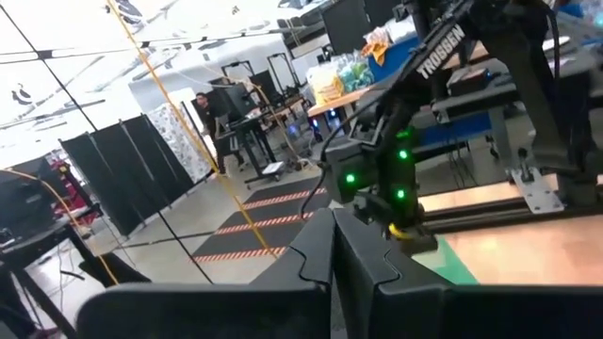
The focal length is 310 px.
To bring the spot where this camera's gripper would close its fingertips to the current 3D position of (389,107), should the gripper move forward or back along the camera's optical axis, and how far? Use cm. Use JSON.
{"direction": "forward", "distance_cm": 29.0}

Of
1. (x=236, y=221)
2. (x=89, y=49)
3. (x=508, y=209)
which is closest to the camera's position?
(x=508, y=209)

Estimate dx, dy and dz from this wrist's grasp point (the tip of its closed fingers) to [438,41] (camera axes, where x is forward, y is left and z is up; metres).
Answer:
(0.309, -0.176, 0.200)

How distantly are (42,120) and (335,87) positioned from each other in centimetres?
477.3

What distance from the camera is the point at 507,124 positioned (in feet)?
7.126

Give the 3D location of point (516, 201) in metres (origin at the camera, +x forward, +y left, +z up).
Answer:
(0.638, -0.449, -0.060)

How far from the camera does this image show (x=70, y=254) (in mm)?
2805

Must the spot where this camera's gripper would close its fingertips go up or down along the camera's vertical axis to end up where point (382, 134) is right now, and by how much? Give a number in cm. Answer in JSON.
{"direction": "up", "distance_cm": 6.9}

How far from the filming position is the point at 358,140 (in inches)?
16.57

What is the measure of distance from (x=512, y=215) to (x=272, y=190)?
11.728 ft

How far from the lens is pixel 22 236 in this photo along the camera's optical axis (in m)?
2.146

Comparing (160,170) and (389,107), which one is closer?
(389,107)

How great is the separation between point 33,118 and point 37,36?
4.581ft

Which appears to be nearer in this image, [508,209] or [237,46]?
[508,209]

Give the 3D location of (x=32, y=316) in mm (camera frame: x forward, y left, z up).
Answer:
(2300, 2063, -1098)

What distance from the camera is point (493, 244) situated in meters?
0.581

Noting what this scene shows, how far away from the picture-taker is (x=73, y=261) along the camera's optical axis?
2800 millimetres

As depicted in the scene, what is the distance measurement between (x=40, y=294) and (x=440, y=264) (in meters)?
2.868

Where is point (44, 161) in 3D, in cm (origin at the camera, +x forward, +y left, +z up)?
(228.4, 196.2, 8.4)

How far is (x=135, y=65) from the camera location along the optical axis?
5.265 meters

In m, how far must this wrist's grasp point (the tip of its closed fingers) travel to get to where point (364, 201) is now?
0.327

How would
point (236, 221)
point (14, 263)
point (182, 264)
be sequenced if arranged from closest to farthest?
point (14, 263)
point (182, 264)
point (236, 221)

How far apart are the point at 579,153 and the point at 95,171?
5510mm

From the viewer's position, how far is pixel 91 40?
4.121m

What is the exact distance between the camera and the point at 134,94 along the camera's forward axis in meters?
5.455

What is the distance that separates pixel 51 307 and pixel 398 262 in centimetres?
306.9
